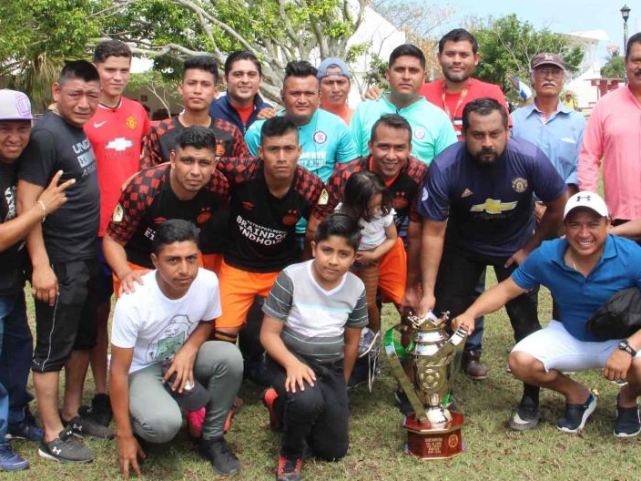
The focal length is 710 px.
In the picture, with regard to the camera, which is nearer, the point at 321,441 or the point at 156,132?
the point at 321,441

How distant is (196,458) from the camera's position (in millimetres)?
4260

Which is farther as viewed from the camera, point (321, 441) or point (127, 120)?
point (127, 120)

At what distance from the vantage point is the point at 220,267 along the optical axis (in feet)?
16.9

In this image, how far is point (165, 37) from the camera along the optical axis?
84.9 ft

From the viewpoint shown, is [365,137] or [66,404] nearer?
[66,404]

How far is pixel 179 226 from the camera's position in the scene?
3933 millimetres

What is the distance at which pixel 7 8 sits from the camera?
2039 centimetres

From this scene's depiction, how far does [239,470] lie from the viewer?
411cm

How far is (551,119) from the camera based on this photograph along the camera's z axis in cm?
565

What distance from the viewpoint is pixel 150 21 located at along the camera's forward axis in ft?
85.8

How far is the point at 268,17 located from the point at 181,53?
11.5 ft

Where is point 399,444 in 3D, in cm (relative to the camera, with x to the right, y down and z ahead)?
(49, 127, 444)

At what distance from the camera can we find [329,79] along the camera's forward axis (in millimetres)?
6177

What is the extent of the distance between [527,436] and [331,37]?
2334 centimetres

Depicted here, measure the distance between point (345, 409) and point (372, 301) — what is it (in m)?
1.08

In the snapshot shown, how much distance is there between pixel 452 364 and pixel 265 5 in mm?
23388

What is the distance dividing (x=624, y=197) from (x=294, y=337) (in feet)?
8.29

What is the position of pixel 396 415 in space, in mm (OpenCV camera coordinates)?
(522, 1203, 4877)

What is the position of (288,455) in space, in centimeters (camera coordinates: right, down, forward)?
(-18, 121, 402)

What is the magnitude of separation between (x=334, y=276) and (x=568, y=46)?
5467 cm
